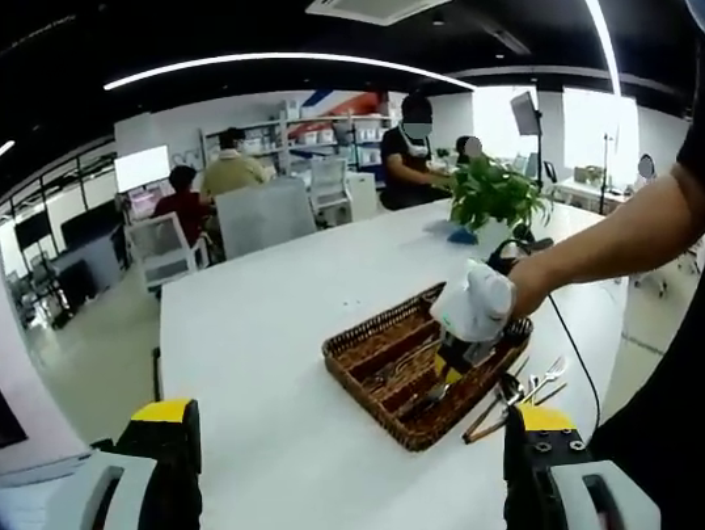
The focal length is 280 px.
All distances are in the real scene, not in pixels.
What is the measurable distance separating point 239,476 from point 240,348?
0.973 ft

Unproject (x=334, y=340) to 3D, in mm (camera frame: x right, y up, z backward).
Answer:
(-33, -139, -496)

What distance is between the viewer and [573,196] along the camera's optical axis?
2.37 metres

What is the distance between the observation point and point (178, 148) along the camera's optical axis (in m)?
3.98

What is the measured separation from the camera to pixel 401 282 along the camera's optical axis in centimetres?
73.9

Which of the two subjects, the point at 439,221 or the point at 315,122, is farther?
the point at 315,122

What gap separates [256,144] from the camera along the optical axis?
4760 millimetres

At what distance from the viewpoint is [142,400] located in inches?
47.27

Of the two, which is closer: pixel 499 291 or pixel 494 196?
pixel 499 291

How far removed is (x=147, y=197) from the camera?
2.34m

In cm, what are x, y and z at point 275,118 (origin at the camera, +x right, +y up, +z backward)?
(-152.5, 290.4, -480.3)

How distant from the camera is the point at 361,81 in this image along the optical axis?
5.14 m

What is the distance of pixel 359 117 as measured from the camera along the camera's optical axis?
17.411 feet

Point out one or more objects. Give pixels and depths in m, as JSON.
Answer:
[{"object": "tray", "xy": [374, 339], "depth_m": 0.530}]

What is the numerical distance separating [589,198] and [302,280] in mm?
3226

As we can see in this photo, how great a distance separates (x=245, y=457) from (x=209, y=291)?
1.946 ft

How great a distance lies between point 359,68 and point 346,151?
1.92m

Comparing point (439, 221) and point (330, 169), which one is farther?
point (330, 169)
